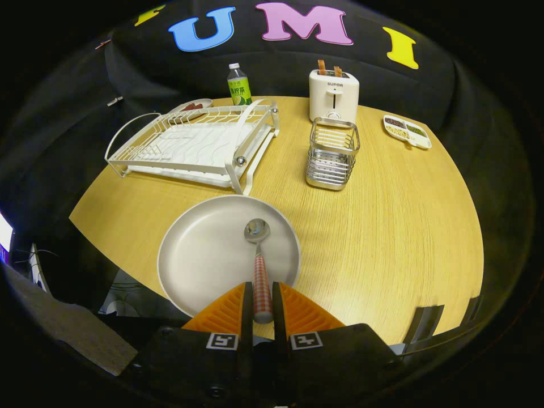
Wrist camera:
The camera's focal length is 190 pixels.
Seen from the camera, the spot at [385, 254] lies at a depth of 213 millimeters.
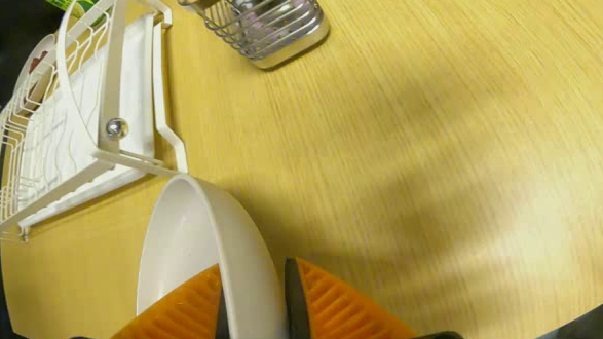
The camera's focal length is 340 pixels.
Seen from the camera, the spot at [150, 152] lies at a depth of 271 millimeters.
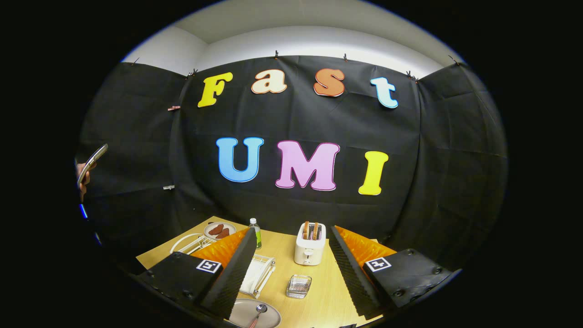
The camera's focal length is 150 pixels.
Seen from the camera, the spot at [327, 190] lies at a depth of 831 millimeters.
